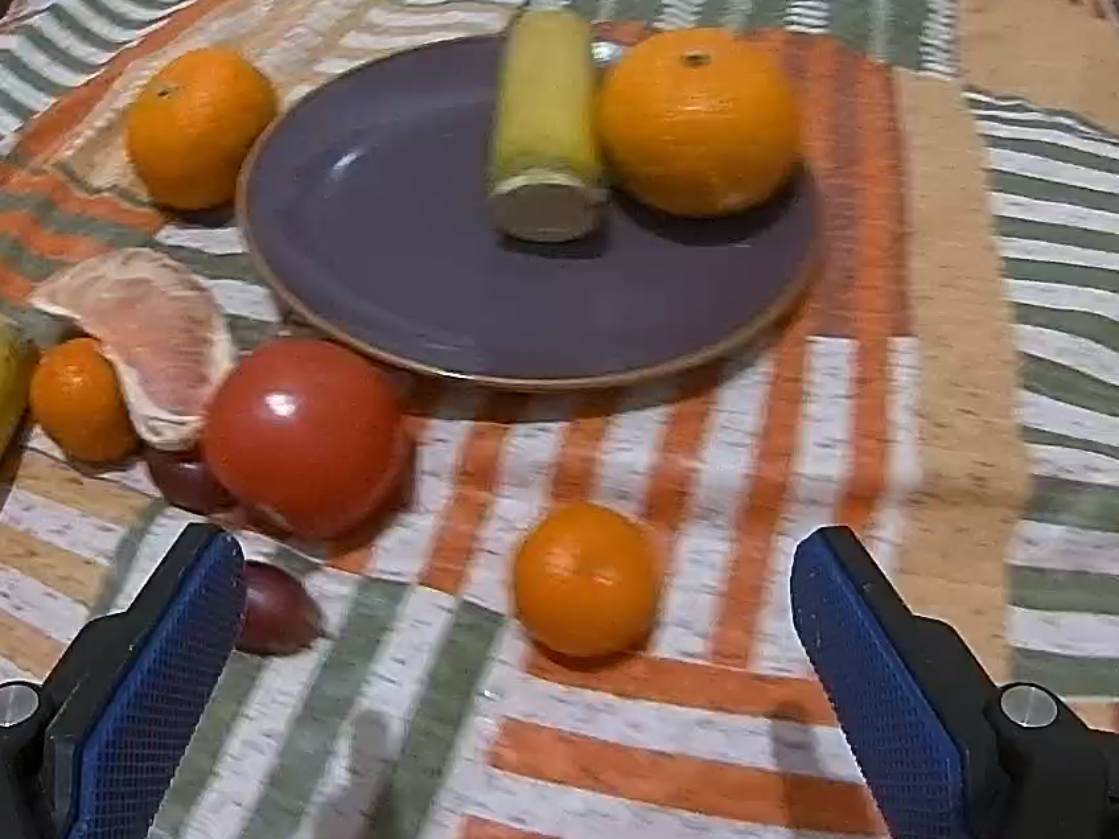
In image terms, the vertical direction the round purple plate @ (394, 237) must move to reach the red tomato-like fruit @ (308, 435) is down.
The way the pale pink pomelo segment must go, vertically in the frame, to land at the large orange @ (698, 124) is up.
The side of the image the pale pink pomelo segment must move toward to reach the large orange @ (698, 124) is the right.
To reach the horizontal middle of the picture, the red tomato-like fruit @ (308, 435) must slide right.
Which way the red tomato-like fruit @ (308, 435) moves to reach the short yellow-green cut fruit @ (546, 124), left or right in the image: right.
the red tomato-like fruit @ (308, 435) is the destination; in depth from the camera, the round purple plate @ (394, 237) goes closer
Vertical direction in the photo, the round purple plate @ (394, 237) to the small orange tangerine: down.
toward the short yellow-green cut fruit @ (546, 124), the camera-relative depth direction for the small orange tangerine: farther
